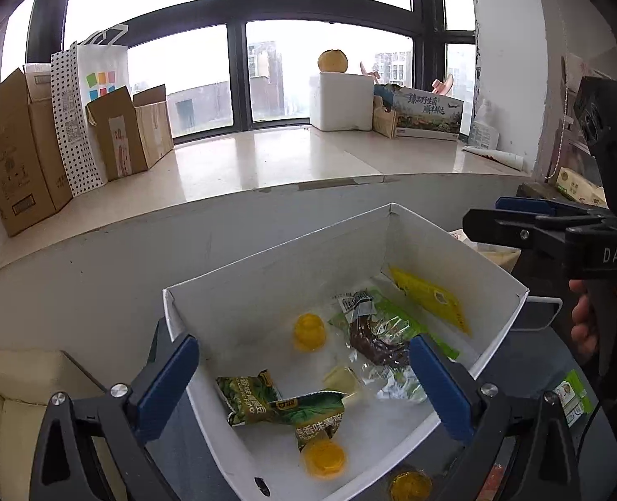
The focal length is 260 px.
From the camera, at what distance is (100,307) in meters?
0.347

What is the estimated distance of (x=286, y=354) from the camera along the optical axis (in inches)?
10.78

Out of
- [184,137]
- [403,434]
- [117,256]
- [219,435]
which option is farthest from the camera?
[184,137]

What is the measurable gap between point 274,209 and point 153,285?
0.773 feet

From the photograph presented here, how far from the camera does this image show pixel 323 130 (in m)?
0.686

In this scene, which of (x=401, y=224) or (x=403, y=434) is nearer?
(x=403, y=434)

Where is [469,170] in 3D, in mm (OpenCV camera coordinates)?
(346, -176, 452)

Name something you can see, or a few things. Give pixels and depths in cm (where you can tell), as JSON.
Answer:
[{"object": "clear-wrapped dark snack", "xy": [377, 344]}, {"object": "small green packet", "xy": [573, 393]}, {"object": "yellow pouch", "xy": [431, 302], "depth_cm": 29.1}, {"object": "green pea packet", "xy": [286, 406], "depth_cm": 20.0}, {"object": "white box", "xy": [498, 280], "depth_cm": 21.4}]

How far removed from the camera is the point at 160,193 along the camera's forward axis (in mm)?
360

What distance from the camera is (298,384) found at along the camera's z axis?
9.55 inches

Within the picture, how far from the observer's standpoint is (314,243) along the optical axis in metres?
0.272

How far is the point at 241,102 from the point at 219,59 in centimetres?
18.1

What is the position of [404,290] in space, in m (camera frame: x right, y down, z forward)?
(0.130, 0.054, 0.325)

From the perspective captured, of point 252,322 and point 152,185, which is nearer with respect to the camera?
point 252,322

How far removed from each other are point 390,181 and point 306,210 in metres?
0.147

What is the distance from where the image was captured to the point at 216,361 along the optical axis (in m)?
0.263

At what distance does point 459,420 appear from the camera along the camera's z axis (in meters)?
0.059

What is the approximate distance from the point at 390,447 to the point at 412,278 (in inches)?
7.68
